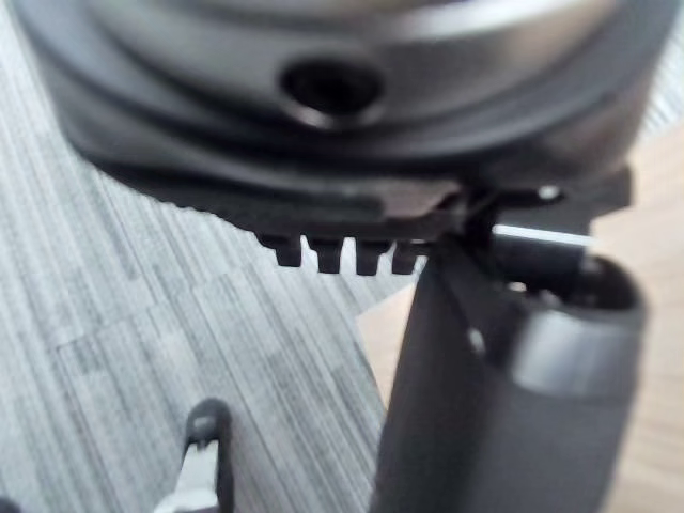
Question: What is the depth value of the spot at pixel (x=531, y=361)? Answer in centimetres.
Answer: about 4.6 cm

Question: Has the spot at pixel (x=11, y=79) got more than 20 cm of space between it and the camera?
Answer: yes

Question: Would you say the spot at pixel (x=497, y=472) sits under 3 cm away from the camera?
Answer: no

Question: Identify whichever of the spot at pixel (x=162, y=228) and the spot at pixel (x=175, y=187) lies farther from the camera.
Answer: the spot at pixel (x=162, y=228)

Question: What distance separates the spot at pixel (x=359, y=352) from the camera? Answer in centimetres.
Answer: about 51.3 cm

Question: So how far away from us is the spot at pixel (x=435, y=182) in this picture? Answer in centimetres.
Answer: about 5.2 cm

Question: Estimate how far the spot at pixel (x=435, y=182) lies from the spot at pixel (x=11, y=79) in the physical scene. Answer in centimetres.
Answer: about 79.0 cm

